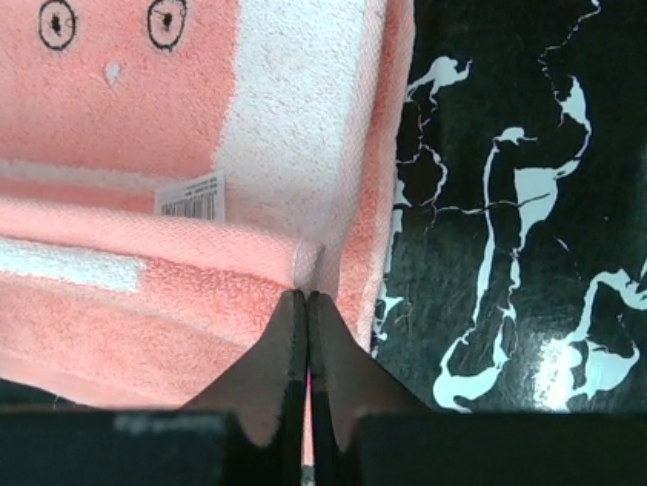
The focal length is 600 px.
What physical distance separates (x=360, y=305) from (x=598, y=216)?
8.3cm

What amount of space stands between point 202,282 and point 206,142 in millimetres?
68

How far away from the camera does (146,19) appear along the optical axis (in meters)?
0.224

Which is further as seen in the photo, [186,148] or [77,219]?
[186,148]

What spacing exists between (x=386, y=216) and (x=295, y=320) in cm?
9.2

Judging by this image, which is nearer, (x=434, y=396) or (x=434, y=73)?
(x=434, y=73)

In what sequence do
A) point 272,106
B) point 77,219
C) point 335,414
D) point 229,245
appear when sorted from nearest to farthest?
point 335,414 → point 229,245 → point 77,219 → point 272,106

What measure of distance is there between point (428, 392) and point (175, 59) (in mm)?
155

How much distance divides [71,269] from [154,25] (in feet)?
0.329

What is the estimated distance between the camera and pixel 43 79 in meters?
0.253

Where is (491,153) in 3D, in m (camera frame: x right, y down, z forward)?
(0.054, -0.029, 0.194)

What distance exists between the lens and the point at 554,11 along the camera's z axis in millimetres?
177

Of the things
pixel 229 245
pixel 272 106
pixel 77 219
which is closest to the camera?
pixel 229 245

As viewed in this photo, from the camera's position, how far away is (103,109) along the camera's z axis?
0.238m

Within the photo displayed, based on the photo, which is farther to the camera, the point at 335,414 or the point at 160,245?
the point at 160,245

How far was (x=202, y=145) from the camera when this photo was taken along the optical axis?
8.43 inches

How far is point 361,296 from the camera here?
0.214 metres

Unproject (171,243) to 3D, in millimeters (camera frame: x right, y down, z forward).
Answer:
(-42, 0, 167)

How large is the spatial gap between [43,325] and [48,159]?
0.090m

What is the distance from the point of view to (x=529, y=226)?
0.641 feet

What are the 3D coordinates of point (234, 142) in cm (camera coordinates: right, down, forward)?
(-3.1, -3.5, 20.7)

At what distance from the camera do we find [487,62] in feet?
0.615

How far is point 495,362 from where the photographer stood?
21.1cm
